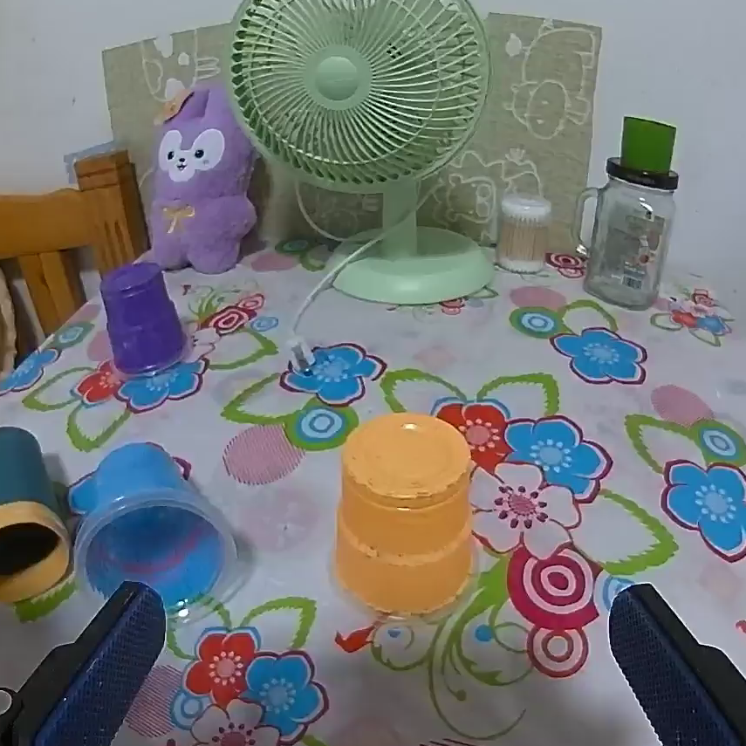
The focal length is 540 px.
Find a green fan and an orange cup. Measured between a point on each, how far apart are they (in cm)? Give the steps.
Green fan: at (359, 118), depth ≈ 35.1 cm
Orange cup: at (401, 526), depth ≈ 20.9 cm
Difference in the image plane ≈ 27.3 cm
Depth difference = 35.1 − 20.9 = 14.2 cm
Total distance = √(difference in the image plane² + depth difference²) = √(27.3² + 14.2²) = 30.8 cm
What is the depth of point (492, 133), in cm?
52.2
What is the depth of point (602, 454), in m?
0.325
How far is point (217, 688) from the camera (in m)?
0.214
